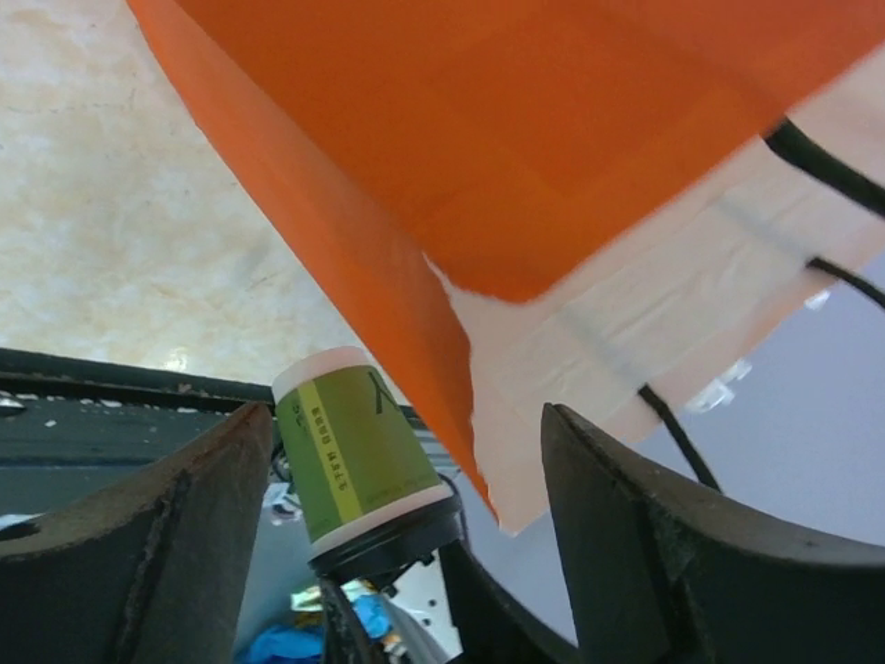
Relative to the end effector, the orange bag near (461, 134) falls on the right.
Projected onto the approach axis, the distance from the fingertips to the orange bag comes to 1.2 centimeters.
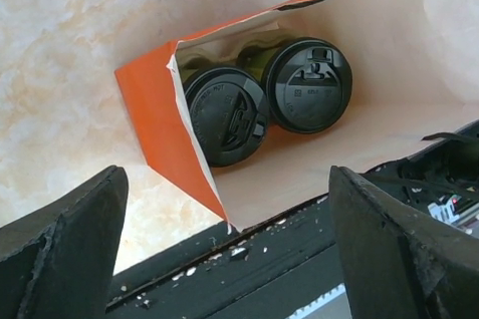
Projected onto the approach axis, the distance from the fingertips to the black lid near (224, 94) comes to 16.8 centimeters.
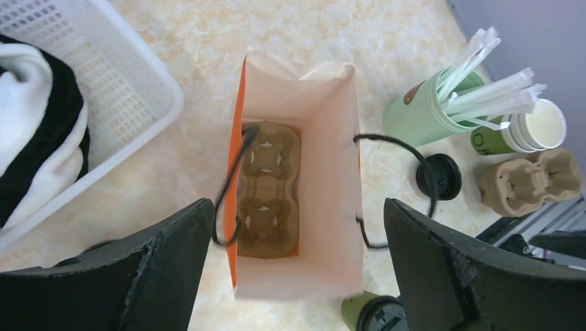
Projected onto the approach axis, the distance from the fingertips to the orange paper bag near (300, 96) comes to 19.7 centimeters.
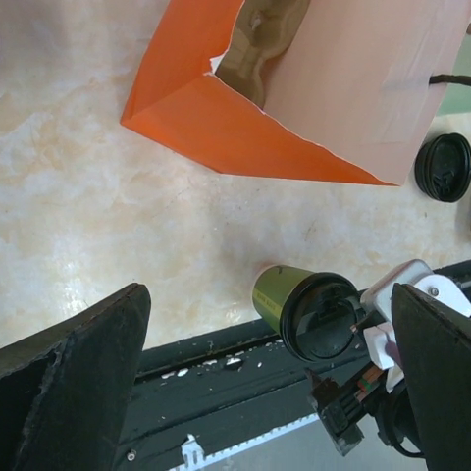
Projected onto the approach axis, the distance from the fingertips to the orange bag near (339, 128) comes to 16.3 centimeters.
